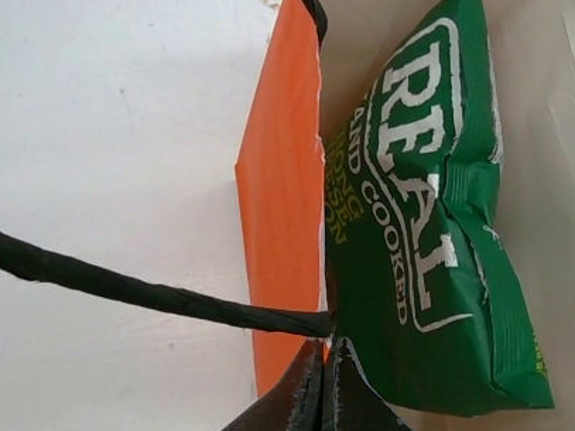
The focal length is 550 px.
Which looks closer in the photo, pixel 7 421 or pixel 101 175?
pixel 7 421

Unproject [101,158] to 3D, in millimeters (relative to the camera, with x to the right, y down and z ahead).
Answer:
(-138, -41, 435)

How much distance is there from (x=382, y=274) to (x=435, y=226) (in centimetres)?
4.1

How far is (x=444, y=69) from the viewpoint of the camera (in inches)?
7.68

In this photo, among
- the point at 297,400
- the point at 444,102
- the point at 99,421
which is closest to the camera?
the point at 297,400

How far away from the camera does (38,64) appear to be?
0.459 metres

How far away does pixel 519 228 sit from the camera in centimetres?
22.2

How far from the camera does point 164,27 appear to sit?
0.466 meters

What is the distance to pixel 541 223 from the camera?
0.210 metres

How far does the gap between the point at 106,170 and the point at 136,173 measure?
0.86 inches

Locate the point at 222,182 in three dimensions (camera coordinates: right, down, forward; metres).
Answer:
(-0.048, -0.024, 0.427)

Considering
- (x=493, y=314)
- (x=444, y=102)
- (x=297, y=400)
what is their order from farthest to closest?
(x=444, y=102) > (x=493, y=314) > (x=297, y=400)

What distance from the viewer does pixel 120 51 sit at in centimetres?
46.1

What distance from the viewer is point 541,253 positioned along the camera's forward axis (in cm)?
20.9

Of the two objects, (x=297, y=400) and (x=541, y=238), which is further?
(x=541, y=238)

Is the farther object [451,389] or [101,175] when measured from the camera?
[101,175]

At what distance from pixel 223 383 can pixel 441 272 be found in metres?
0.249

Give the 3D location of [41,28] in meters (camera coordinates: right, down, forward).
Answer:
(-0.191, -0.145, 0.468)

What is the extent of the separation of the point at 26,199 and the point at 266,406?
384 millimetres

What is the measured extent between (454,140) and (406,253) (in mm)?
44

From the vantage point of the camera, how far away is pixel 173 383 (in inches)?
15.21

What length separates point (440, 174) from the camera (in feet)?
0.604

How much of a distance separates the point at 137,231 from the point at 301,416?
1.142 feet
